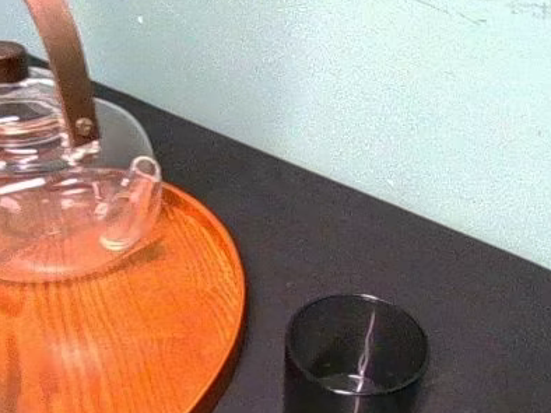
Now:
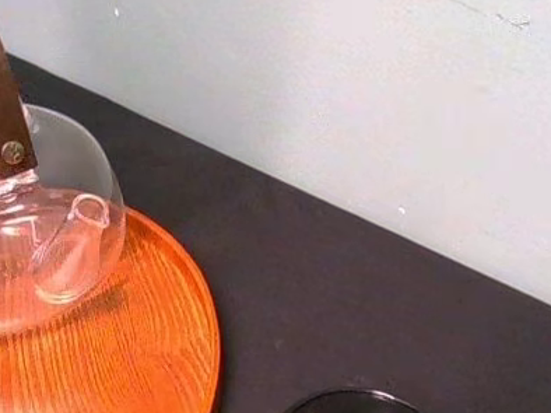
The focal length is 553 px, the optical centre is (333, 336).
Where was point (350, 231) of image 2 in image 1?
[347, 200]
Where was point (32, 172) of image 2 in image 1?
[96, 144]
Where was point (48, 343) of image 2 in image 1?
[104, 284]
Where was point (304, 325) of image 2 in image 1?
[310, 270]
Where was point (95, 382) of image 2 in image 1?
[145, 312]
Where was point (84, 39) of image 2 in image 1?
[111, 45]
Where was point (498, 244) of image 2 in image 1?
[470, 204]
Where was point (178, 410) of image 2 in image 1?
[212, 330]
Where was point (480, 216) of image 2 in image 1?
[455, 181]
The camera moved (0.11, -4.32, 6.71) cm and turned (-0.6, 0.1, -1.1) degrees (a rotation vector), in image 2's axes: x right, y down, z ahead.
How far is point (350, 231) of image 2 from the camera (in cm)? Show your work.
Same point in image 1: (347, 200)
Lens distortion: small
Without the rotation = (347, 200) rotated by (0.6, -0.1, 1.1) degrees = (349, 194)
Disparity in y = 194 - 231 = -37 px
Pixels from centre = 194 - 336 = -142 px
Depth = (focal length × move down - pixels from centre × move ahead) / disparity = (553 × (-4.32) - (-142) × 6.71) / (-37) = (-2388.96 - (-952.82)) / (-37) = -1436.14 / (-37) = 38.8 cm
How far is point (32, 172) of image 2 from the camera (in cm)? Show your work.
Same point in image 1: (96, 144)
Lens distortion: small
Without the rotation = (96, 144) rotated by (0.6, -0.1, 1.1) degrees = (98, 133)
Disparity in x = 98 - 32 = 66 px
Pixels from centre = 98 - 333 = -235 px
Depth = (focal length × move right - pixels from centre × move ahead) / disparity = (553 × 0.11 - (-235) × 6.71) / 66 = (60.83 - (-1576.85)) / 66 = 1637.68 / 66 = 24.8 cm
